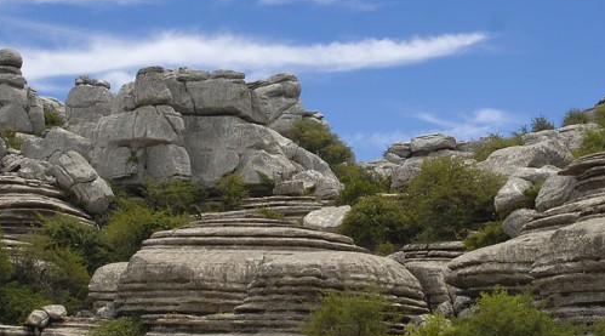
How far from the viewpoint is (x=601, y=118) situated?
1743 inches

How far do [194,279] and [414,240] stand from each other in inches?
350

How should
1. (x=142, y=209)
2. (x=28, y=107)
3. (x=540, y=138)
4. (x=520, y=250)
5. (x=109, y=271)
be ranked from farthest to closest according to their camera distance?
(x=28, y=107) > (x=540, y=138) > (x=142, y=209) > (x=109, y=271) > (x=520, y=250)

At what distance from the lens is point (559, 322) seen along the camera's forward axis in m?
17.3

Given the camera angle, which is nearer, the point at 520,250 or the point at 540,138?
the point at 520,250

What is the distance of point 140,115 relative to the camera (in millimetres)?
44659

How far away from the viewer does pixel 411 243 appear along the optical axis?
2913 centimetres

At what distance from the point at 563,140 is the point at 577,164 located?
21988 mm

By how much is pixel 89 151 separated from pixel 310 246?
22.7 metres

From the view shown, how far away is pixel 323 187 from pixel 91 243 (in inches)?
361

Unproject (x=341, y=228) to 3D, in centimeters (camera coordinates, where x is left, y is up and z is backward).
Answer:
(-105, -163, -3214)

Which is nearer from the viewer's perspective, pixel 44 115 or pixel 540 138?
pixel 540 138

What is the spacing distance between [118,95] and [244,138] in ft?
22.1

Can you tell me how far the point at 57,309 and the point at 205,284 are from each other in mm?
5709

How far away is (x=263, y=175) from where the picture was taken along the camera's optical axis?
42.6 meters

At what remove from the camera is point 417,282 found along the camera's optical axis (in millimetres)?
23032

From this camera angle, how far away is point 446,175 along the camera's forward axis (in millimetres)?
31263

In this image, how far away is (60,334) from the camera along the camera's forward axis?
77.4 ft

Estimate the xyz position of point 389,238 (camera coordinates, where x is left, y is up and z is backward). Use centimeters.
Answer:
(-230, -185, -3140)

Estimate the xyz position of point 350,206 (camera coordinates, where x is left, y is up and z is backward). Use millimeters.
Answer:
(-1381, -1102, -33937)

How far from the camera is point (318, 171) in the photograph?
150 ft

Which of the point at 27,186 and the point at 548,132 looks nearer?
the point at 27,186

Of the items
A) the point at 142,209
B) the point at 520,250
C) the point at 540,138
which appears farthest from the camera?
the point at 540,138
